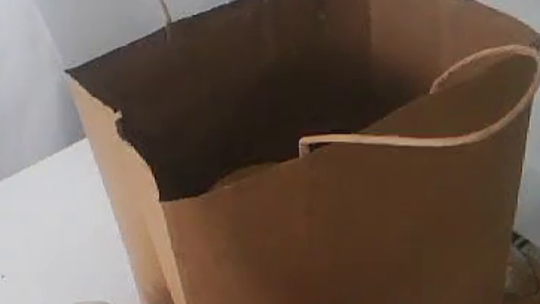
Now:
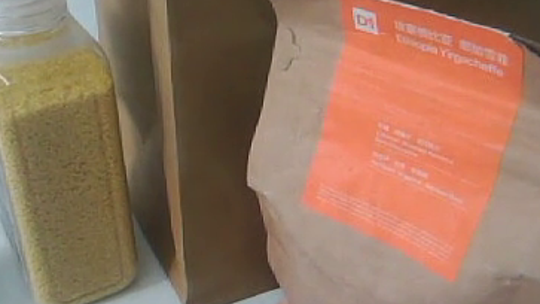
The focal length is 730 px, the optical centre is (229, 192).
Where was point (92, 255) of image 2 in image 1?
out of view
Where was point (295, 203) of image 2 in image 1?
out of view
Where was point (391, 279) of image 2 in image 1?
out of view
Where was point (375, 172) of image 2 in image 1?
out of view
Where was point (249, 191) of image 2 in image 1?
out of view
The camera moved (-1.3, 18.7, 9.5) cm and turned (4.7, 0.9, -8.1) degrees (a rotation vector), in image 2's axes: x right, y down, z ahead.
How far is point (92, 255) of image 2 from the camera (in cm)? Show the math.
Match in image 1: out of view, so can't triangulate
Estimated depth: about 35.4 cm
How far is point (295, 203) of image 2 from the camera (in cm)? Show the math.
Match in image 1: out of view, so can't triangulate
Estimated depth: about 29.0 cm
